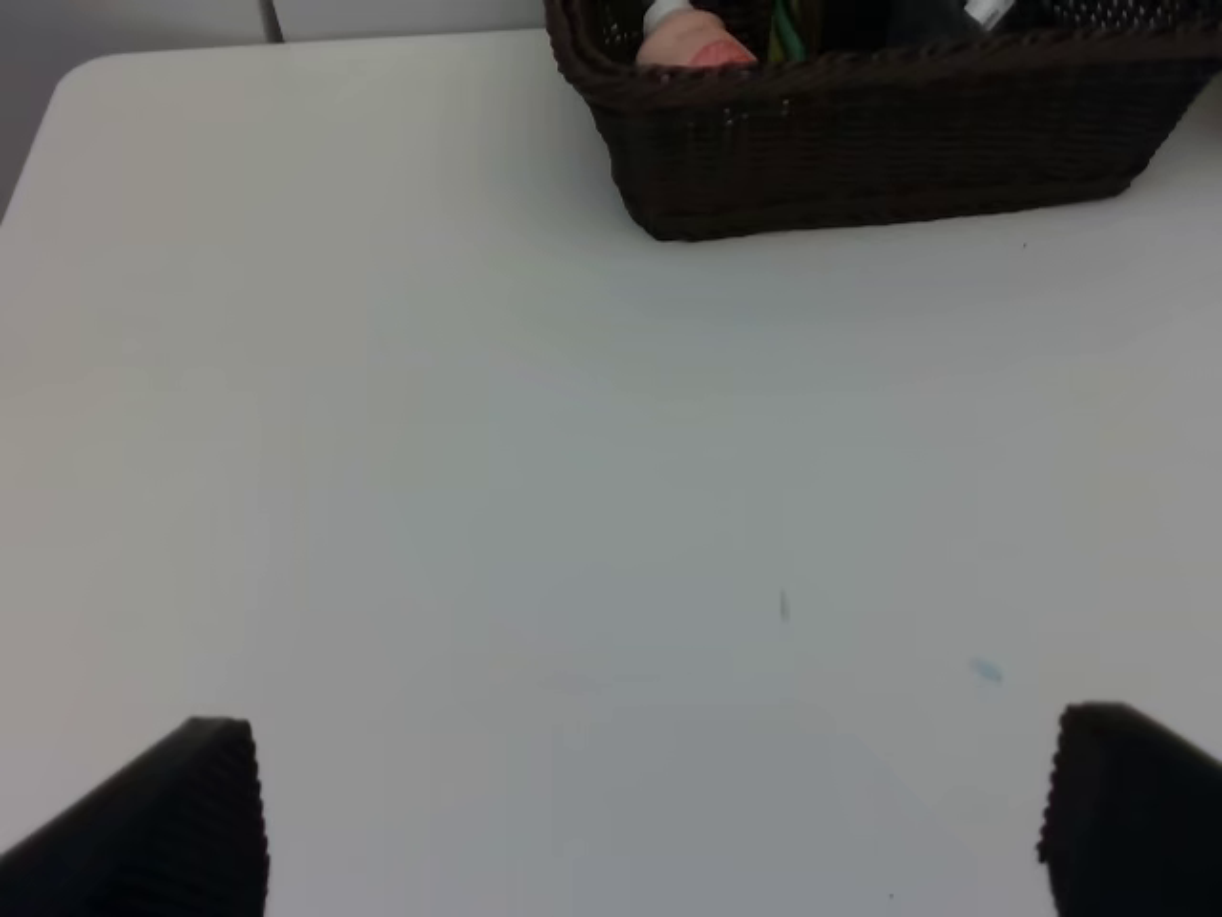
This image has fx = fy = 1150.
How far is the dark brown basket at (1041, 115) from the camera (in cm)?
46.7
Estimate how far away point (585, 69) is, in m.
0.426
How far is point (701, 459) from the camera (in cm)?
44.6
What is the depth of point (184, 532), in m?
0.426
